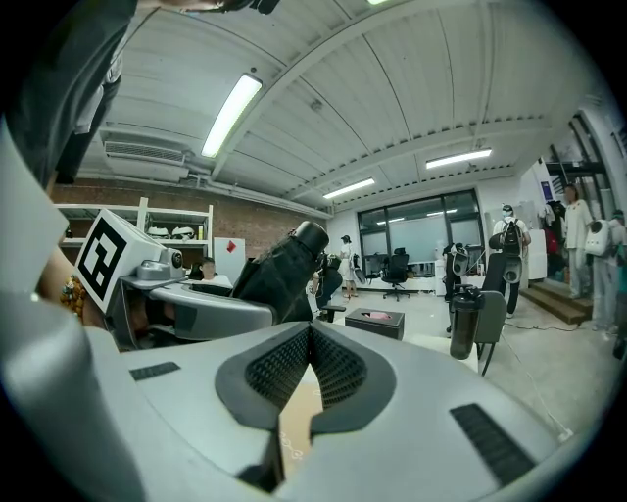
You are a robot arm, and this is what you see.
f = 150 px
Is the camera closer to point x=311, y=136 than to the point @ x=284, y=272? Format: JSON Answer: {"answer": false}
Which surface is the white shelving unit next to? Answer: The white shelving unit is next to the brick wall.
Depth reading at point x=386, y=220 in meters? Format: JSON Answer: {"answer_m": 4.25}
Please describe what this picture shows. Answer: The picture shows a fisheye view from a gripper in a bright indoor workspace with a brick wall, shelving, office chairs, a large window and several people in the background.
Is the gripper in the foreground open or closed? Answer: The gripper appears closed, with the tips of its jaws meeting.
